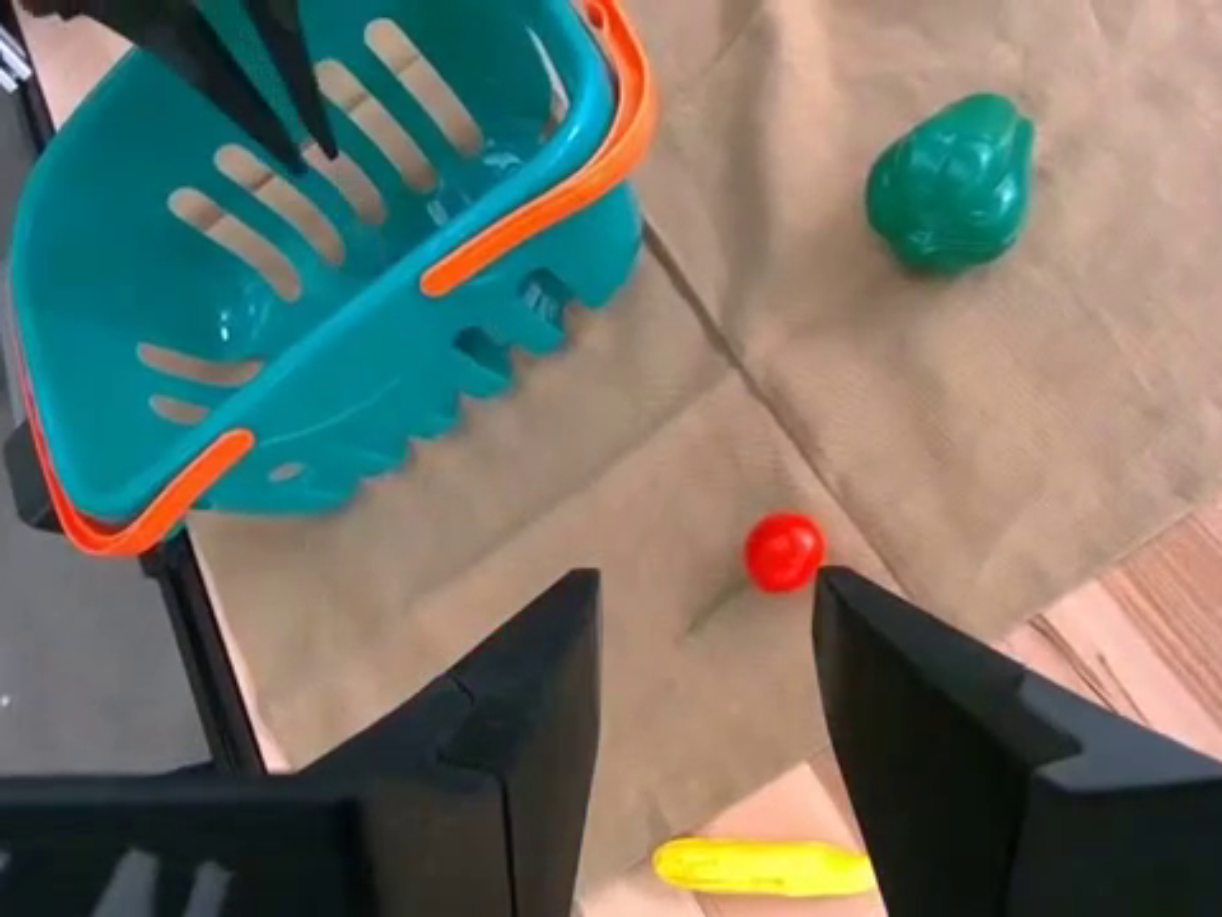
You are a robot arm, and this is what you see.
Q: Tell me the distance from the camera to the small red ball seen at column 782, row 554. I need it in cm. Roughly is fine.
A: The depth is 25 centimetres.
Q: Could a parallel gripper set to 1 centimetre close around the small red ball seen at column 782, row 554?
A: No
